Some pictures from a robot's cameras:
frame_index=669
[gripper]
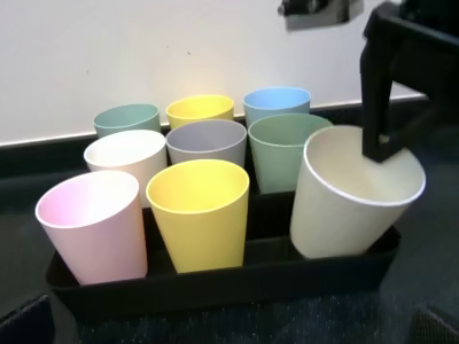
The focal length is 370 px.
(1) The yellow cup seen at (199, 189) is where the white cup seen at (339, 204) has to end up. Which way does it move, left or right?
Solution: left
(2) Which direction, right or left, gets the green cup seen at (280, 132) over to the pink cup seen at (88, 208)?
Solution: left
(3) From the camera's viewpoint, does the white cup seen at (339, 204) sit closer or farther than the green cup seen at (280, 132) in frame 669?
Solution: closer
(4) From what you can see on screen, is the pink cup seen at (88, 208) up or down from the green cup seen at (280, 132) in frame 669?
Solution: down
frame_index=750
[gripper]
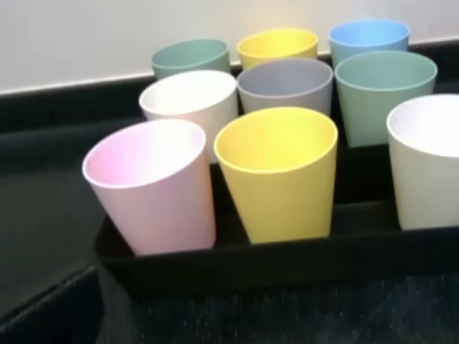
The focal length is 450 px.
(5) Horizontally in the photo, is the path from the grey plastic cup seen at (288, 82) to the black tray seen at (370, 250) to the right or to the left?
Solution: right
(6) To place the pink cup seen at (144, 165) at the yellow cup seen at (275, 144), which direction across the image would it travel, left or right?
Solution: right
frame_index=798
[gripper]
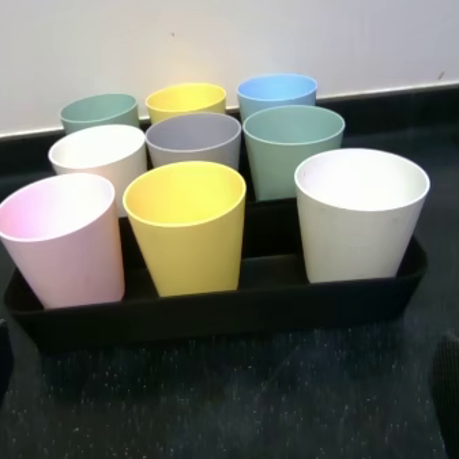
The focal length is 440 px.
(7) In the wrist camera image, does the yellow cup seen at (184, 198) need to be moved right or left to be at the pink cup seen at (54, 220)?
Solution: left
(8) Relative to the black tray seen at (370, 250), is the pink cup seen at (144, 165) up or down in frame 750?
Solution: up
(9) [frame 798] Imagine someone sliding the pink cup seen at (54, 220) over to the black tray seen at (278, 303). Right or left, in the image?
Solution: right
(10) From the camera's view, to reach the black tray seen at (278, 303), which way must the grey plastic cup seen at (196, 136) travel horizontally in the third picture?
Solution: right
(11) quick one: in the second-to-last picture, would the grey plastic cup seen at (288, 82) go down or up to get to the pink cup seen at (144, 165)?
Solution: down
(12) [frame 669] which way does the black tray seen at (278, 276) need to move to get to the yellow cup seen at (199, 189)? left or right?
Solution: left
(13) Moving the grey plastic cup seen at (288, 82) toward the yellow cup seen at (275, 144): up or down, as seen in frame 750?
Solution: down
